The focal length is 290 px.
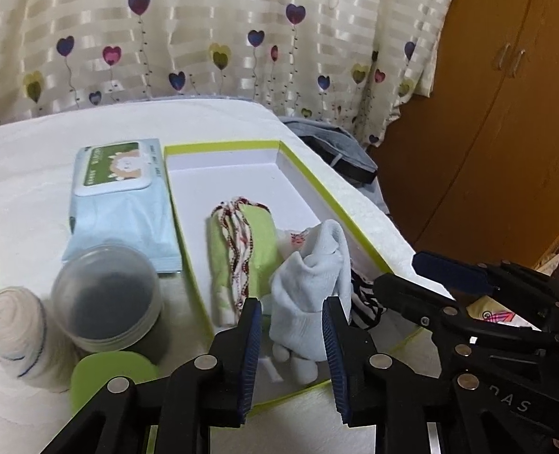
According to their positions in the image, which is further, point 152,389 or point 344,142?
point 344,142

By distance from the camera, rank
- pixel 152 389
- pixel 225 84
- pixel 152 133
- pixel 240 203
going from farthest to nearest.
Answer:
pixel 225 84 → pixel 152 133 → pixel 240 203 → pixel 152 389

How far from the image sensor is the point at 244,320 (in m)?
0.102

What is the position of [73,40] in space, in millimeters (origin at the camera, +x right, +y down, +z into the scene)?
(-444, -396, 409)

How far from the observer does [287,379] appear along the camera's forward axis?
17.8cm

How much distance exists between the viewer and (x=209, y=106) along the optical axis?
1.617 feet

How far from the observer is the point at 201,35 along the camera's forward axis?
578 millimetres

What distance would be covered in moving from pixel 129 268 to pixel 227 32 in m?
0.679

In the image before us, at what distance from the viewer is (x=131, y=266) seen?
0.155m

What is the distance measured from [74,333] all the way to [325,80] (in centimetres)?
89.4

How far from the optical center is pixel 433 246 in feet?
3.152

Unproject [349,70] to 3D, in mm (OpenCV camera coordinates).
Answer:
(222, -506, 829)

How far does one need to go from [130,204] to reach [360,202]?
267 mm

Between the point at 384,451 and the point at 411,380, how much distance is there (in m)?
0.025

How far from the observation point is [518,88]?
0.554 m

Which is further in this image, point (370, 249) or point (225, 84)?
point (225, 84)

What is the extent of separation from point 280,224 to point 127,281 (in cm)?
17.4

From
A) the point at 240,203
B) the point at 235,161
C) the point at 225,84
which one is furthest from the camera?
the point at 225,84

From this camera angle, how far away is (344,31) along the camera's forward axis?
2.362 ft

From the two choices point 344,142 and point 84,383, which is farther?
point 344,142

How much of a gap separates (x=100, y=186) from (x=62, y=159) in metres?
0.209

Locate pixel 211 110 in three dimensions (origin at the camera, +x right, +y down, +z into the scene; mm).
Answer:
(-122, -208, 483)

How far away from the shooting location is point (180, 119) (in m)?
0.433
